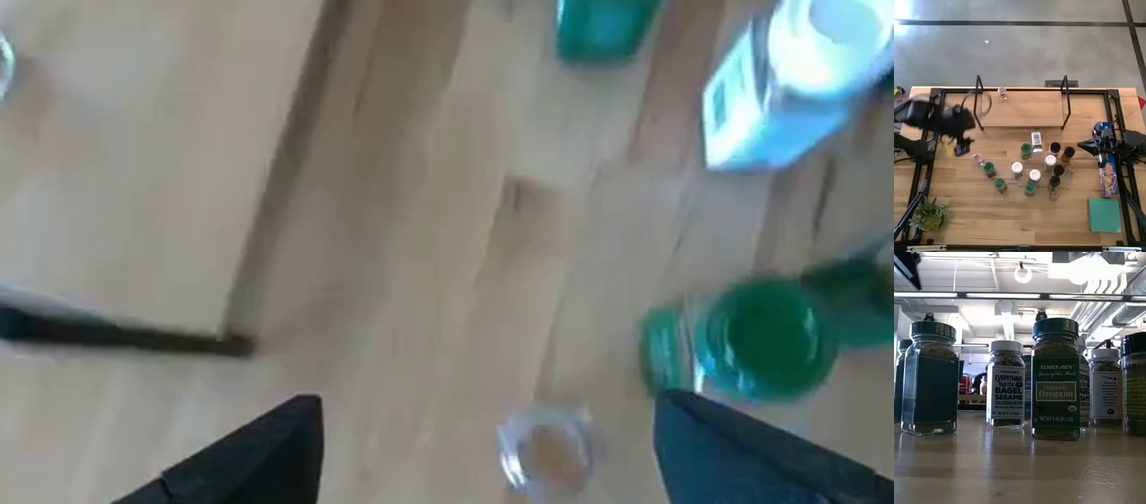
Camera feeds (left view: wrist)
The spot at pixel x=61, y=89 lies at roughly 34 centimeters from the camera.
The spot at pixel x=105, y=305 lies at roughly 31 centimeters from the camera.
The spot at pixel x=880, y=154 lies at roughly 35 centimeters from the camera.
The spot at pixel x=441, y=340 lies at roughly 35 centimeters from the camera.
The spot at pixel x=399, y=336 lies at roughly 35 centimeters from the camera.
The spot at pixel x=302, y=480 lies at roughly 9 centimeters from the camera.
